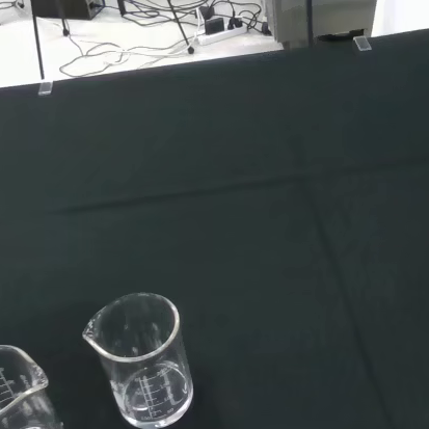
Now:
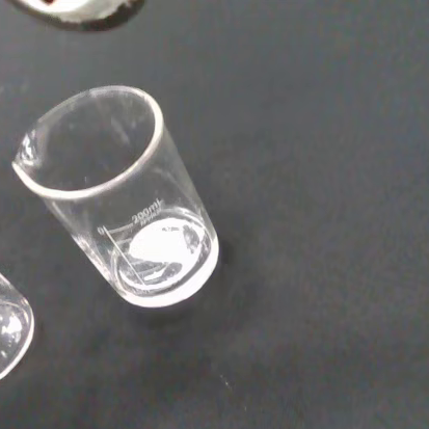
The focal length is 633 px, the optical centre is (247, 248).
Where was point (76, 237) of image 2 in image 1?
[112, 382]
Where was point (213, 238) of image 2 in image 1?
[190, 385]
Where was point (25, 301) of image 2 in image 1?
[61, 425]
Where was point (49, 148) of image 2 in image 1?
[101, 326]
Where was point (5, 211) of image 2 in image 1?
[34, 358]
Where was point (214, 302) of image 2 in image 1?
[190, 427]
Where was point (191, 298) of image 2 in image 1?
[175, 424]
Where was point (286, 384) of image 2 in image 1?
out of view
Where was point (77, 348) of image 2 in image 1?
out of view
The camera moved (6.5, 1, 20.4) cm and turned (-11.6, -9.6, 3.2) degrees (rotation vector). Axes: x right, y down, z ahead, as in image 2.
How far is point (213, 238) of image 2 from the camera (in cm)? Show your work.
Same point in image 1: (190, 385)
Lens distortion: small
With the camera's turn undone = (190, 385) rotated by (11.6, 9.6, -3.2) degrees = (301, 254)
Shift in x = 301 - 213 = 88 px
Pixels from centre = 301 - 247 = 54 px
Depth = (focal length × move right - pixels from centre × move ahead) / shift = (633 × 6.5 - 54 × 20.4) / 88 = (4114.5 - 1101.6) / 88 = 3012.9 / 88 = 34.2 cm
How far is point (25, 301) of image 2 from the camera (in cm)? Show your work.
Same point in image 1: (61, 425)
Lens distortion: small
With the camera's turn undone = (61, 425) rotated by (11.6, 9.6, -3.2) degrees = (182, 295)
Shift in x = 182 - 25 = 157 px
Pixels from centre = 182 - 247 = -65 px
Depth = (focal length × move right - pixels from centre × move ahead) / shift = (633 × 6.5 - (-65) × 20.4) / 157 = (4114.5 - (-1326)) / 157 = 5440.5 / 157 = 34.7 cm
